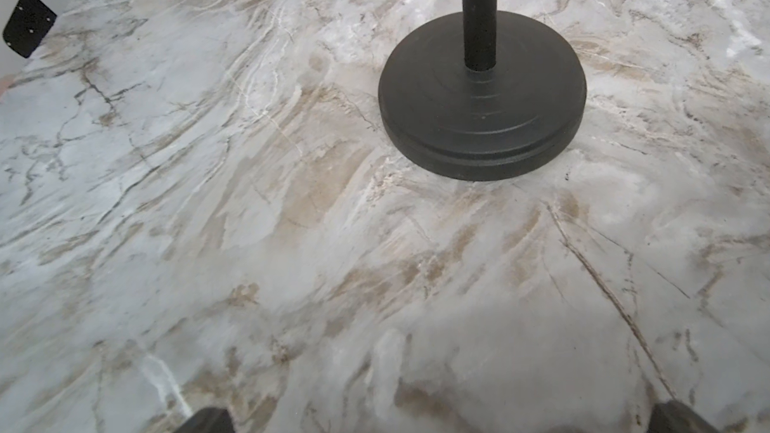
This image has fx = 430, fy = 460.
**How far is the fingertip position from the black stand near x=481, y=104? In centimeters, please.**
14.7 cm.

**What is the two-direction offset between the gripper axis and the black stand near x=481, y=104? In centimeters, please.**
Right 1.9 cm, up 2.5 cm.

